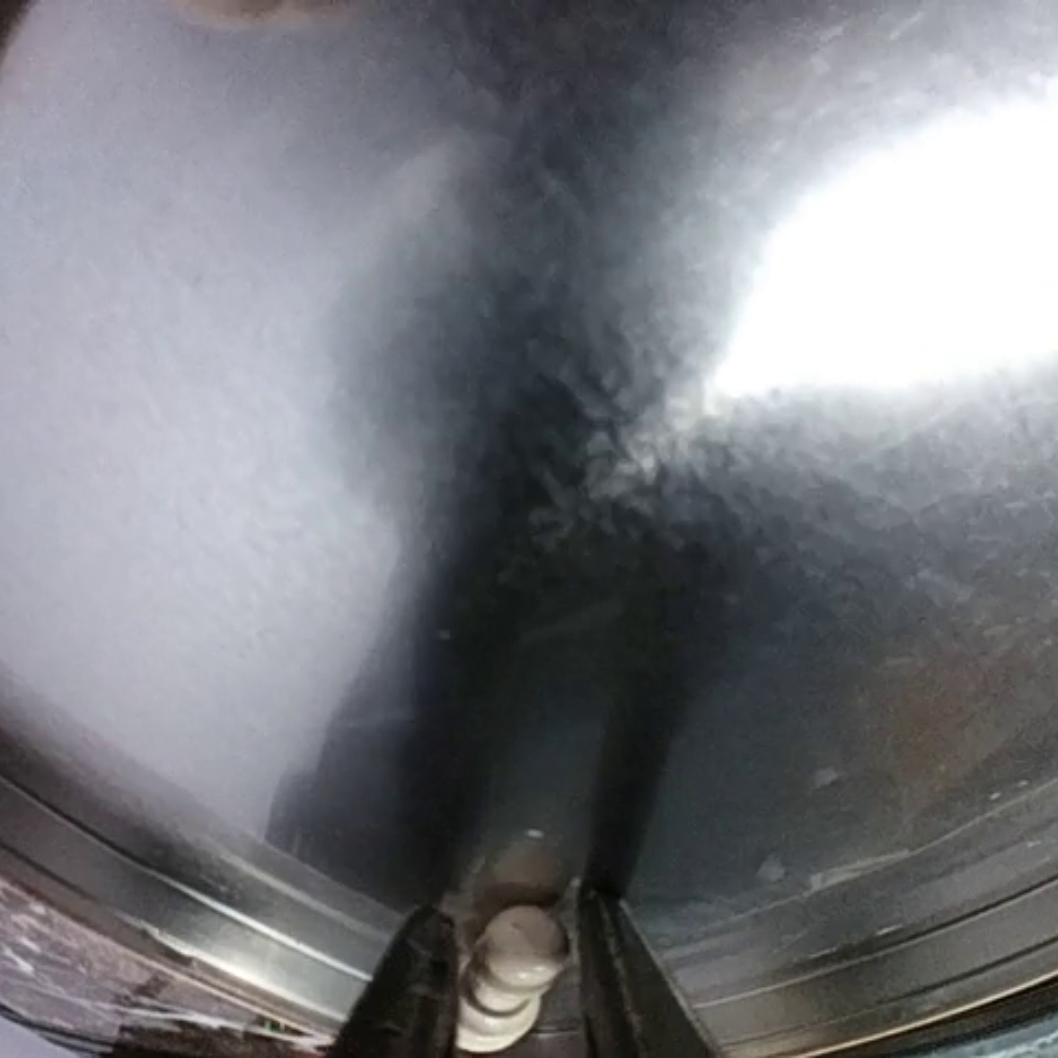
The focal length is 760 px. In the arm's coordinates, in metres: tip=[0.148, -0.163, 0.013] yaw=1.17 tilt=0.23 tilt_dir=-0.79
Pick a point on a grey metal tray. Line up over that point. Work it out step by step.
Grey metal tray: at (102, 530)
Going straight down, the gripper lands at: (518, 933)
Gap right in the image ≈ -0.037 m
Gap up in the image ≈ 0.064 m
Image right, in the arm's axes = (cos(yaw), sin(yaw)) = (cos(1.17), sin(1.17)) = (0.390, 0.921)
Image up, in the arm's axes = (-sin(yaw), cos(yaw)) = (-0.921, 0.390)
Move = gap right * image right + gap up * image up = -0.037 * (0.390, 0.921) + 0.064 * (-0.921, 0.390) = (-0.073, -0.009) m
Goal = tip + move = (0.148, -0.163) + (-0.073, -0.009) = (0.075, -0.172) m
Distance to move = sqrt((-0.073)^2 + (-0.009)^2) = 0.074 m
Lined up before moving (within 0.02 m)? 0.074 >= 0.02, so no
